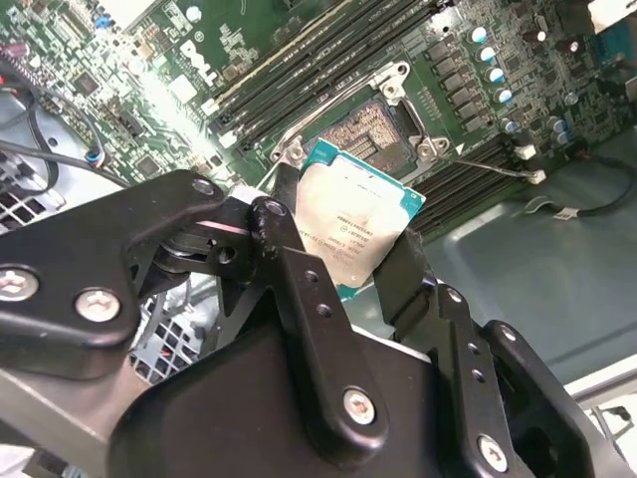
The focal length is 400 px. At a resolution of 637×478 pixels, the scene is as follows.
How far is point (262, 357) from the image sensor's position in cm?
7.2

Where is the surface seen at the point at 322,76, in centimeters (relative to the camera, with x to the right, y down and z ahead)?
(0.4, -9.8, 24.0)

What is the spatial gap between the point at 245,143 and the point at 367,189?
12.9 centimetres

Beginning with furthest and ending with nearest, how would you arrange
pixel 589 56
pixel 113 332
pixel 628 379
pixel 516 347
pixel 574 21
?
pixel 589 56, pixel 574 21, pixel 628 379, pixel 516 347, pixel 113 332

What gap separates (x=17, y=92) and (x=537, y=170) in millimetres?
332

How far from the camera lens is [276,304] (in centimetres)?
8.8

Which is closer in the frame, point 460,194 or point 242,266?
point 242,266

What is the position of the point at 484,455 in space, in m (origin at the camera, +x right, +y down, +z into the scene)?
(0.029, 0.038, 0.067)

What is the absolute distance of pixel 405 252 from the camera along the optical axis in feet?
0.474

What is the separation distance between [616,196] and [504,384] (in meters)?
0.188

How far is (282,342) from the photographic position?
77mm

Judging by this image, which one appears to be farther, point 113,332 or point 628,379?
point 628,379

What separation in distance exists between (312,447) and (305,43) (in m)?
0.224

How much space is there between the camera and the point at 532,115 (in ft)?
0.846

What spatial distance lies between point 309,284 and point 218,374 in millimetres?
28

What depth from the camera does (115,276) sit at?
0.068 m

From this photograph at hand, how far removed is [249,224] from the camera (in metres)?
0.111

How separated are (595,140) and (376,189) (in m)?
0.216

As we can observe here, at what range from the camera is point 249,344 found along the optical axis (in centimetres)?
7.3

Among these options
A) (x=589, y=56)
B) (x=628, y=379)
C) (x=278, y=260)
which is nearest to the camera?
(x=278, y=260)

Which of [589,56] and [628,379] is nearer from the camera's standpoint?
[628,379]

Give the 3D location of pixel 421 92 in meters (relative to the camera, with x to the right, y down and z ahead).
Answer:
(0.066, -0.091, 0.248)

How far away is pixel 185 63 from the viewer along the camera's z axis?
0.235 metres
